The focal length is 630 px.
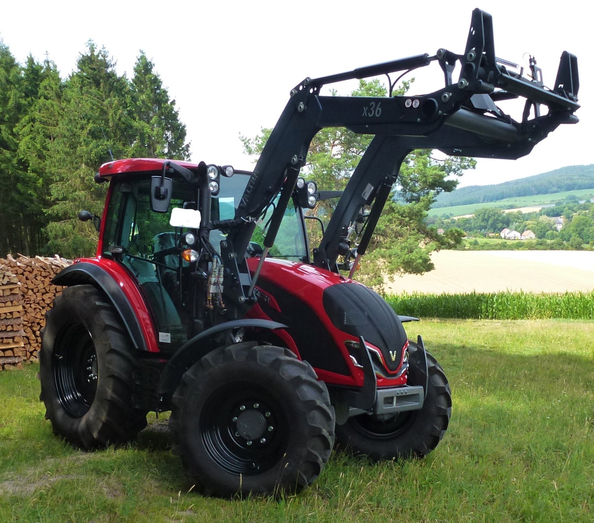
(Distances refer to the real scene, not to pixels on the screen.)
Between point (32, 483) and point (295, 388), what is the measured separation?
2018 millimetres

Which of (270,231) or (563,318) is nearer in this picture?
(270,231)

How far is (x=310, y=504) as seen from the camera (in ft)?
13.1

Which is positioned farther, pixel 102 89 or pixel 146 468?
pixel 102 89

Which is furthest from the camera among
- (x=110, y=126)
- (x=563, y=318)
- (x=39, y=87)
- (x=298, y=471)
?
(x=39, y=87)

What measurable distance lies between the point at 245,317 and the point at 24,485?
1932 millimetres

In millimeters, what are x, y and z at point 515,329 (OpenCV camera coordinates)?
(5327, 1655, 15336)

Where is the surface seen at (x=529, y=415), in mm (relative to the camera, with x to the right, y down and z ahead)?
(2411, 1591, 6508)

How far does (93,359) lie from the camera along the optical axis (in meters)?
5.47

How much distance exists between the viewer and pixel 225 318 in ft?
15.6

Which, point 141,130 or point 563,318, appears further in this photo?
point 141,130

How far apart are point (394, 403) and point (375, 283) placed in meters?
21.2

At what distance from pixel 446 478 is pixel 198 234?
253 centimetres

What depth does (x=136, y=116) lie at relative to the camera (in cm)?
3120

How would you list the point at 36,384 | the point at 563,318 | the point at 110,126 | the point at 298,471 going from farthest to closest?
the point at 110,126, the point at 563,318, the point at 36,384, the point at 298,471

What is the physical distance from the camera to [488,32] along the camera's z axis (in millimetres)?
3738

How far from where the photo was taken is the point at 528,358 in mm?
10562

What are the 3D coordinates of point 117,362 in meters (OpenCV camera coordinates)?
(-1.41, 0.80, 4.95)

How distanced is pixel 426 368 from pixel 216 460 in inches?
66.6

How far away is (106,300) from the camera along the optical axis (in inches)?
210

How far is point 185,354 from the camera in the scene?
14.7 feet

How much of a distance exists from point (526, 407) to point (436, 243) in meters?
19.7

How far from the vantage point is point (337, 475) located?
4.52m
